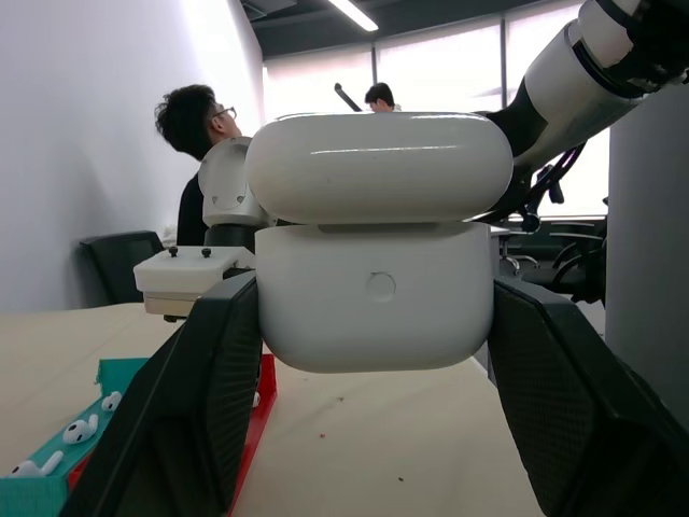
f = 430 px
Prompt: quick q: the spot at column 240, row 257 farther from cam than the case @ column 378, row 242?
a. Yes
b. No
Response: a. Yes

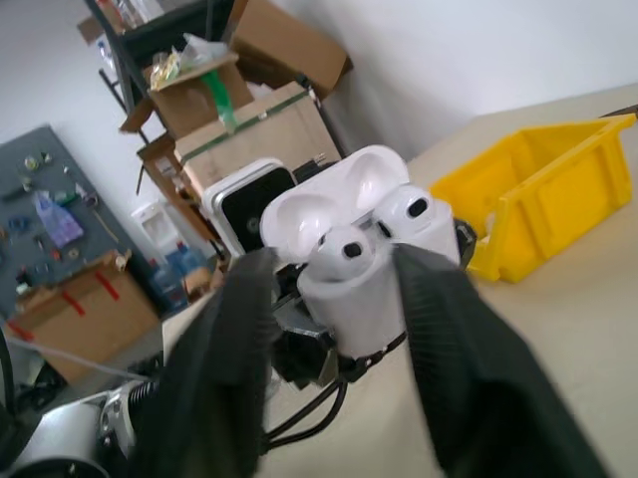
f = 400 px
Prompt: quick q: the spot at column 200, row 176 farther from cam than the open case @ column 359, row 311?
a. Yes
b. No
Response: a. Yes

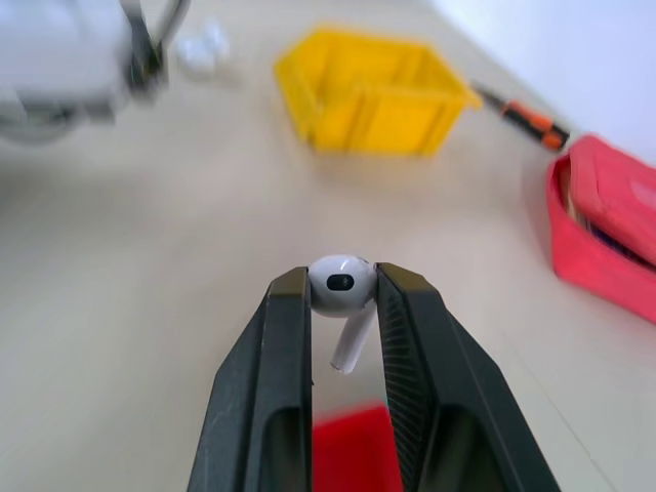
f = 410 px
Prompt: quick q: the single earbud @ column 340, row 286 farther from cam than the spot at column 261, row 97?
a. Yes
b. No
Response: b. No

